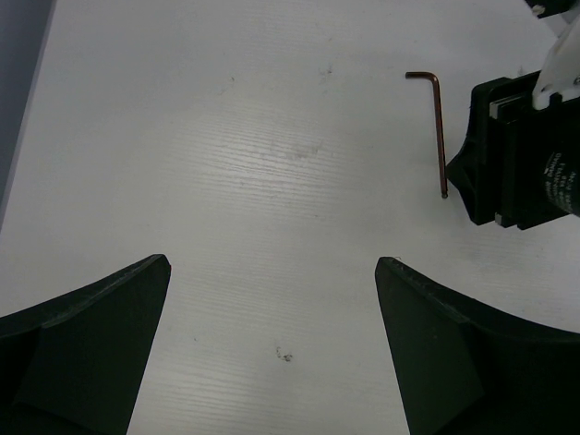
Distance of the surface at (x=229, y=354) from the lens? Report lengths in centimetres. Roughly 31.8cm.
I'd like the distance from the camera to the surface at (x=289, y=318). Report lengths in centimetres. Somewhere near 32.3cm.
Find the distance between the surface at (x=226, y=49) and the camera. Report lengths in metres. That's 0.360m.
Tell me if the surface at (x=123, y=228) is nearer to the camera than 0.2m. No.
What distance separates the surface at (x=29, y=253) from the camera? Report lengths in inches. 13.0in.
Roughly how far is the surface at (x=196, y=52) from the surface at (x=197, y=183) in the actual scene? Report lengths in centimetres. Roughly 13.4cm.
